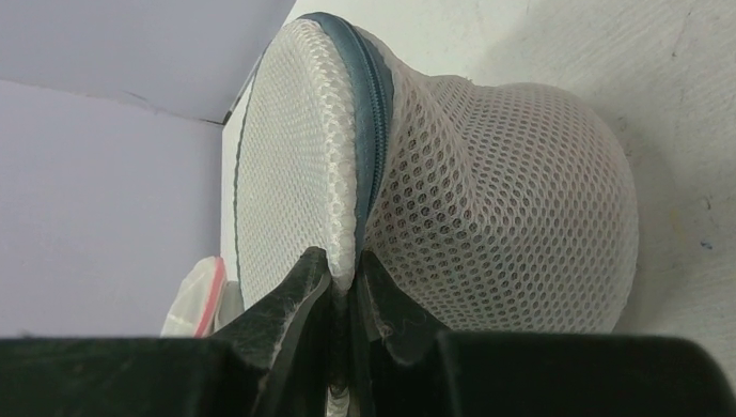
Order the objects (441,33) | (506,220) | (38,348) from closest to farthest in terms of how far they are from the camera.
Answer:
(38,348) < (506,220) < (441,33)

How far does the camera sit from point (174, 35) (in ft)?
2.382

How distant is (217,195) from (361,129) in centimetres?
82.0

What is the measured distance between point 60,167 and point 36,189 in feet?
0.174

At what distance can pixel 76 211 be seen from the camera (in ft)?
2.428

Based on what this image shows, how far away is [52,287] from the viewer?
0.681 meters

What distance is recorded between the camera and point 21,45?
2.284 ft

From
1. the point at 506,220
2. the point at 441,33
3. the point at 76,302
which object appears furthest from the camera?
the point at 76,302

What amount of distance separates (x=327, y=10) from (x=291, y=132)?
428 mm

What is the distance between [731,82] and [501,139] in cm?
10.8

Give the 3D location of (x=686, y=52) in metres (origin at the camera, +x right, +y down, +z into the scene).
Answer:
(0.137, -0.067, 0.203)

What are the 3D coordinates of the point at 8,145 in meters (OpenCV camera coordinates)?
(-0.585, -0.101, 0.720)

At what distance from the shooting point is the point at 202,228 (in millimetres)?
842

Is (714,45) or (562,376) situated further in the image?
(714,45)

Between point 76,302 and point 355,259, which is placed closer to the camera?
point 355,259

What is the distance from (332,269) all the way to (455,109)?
7.8 cm

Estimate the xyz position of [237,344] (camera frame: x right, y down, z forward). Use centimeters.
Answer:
(-2.1, 2.1, 7.3)

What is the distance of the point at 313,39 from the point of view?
143 millimetres

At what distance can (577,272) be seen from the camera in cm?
15.8

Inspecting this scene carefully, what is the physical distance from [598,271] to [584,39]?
5.61 inches

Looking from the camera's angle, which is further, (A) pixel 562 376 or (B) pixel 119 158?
(B) pixel 119 158

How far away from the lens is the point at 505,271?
0.144 m

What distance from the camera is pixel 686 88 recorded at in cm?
20.1
